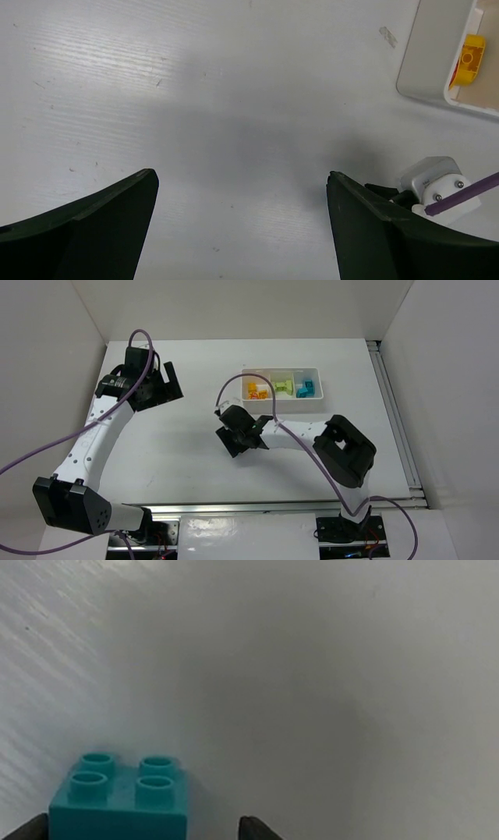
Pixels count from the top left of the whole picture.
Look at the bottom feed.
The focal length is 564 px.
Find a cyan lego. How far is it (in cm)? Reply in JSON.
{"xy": [122, 825], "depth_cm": 12.2}
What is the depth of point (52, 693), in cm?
14.8
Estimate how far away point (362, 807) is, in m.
0.156
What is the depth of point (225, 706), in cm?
14.8
